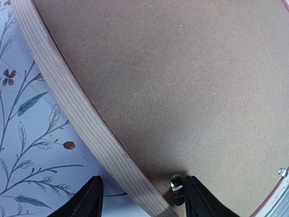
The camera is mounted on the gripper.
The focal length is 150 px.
Prompt: Judge whether the backing board at (x=181, y=82) lies more than 4.1cm away from the camera.
Response: yes

Prompt: does the spot at pixel (x=261, y=155) sit further than 22cm away from the lens
Response: no

Prompt: What's the spatial distance between the spot at pixel (x=240, y=84) and the backing board at (x=181, y=82)? Tell me briefly.
Response: Roughly 5.2cm in a straight line.

